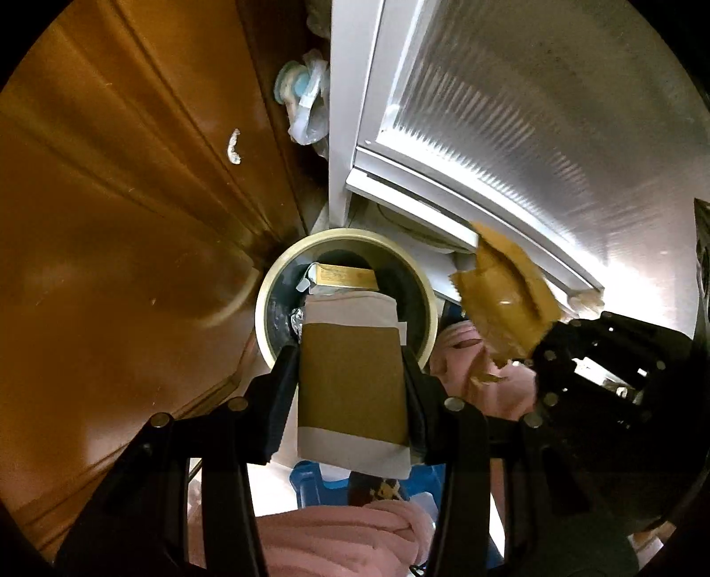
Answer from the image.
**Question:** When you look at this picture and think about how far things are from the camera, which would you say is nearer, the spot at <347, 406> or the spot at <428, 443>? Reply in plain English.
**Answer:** Of the spot at <347, 406> and the spot at <428, 443>, the one in front from the camera's view is the spot at <428, 443>.

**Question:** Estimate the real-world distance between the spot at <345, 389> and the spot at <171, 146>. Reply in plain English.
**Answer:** As the crow flies, the spot at <345, 389> to the spot at <171, 146> is 5.2 inches.

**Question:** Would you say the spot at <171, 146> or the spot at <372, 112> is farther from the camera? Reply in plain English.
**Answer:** Of the pair the spot at <171, 146> and the spot at <372, 112>, the one farther out is the spot at <372, 112>.

